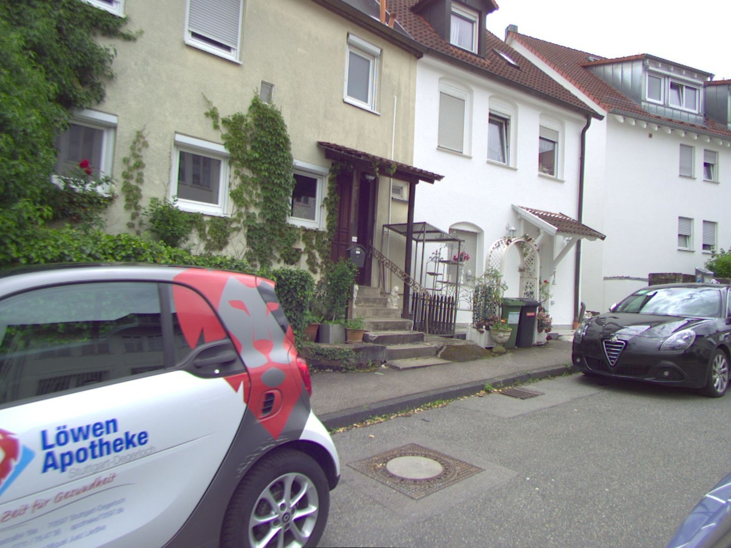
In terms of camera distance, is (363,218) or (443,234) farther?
(443,234)

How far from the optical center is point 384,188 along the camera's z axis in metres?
9.18

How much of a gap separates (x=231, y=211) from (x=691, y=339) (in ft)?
21.6

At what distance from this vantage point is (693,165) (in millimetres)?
17760

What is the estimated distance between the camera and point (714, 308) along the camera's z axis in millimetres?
7301

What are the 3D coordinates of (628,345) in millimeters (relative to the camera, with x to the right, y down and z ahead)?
(3452, 908, 6048)

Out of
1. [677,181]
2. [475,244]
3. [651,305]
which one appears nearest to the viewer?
[651,305]

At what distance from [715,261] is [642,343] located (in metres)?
12.9

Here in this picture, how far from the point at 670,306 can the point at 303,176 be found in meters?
7.20

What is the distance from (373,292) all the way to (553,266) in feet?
19.2

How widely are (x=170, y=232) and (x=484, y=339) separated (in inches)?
219

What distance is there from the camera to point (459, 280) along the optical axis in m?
9.18

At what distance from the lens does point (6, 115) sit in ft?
13.2

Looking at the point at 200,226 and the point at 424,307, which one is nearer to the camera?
the point at 200,226

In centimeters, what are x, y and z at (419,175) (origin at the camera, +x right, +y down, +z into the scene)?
(99, -175, 835)

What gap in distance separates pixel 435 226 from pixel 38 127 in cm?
745

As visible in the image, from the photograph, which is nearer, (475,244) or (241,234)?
(241,234)

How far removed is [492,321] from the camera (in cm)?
833

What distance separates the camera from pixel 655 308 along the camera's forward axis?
8033 mm

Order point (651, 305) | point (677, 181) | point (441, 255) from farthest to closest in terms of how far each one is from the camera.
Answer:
point (677, 181), point (441, 255), point (651, 305)

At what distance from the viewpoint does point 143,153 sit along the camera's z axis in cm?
630

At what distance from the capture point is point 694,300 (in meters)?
8.35

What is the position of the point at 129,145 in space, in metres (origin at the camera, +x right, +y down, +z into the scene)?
(-3.28, -1.72, 6.23)
